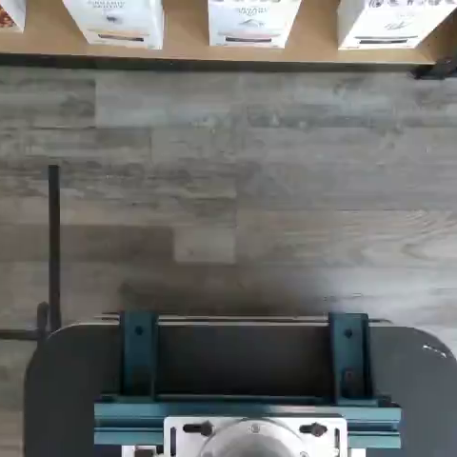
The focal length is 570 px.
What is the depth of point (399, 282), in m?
0.989
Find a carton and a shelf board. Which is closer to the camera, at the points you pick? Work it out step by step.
Carton: pixel (369, 24), depth ≈ 80.6 cm
Shelf board: pixel (52, 33), depth ≈ 92.8 cm
Comparison: 80.6 < 92.8
Answer: carton
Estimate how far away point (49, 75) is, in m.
1.003
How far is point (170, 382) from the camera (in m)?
0.669
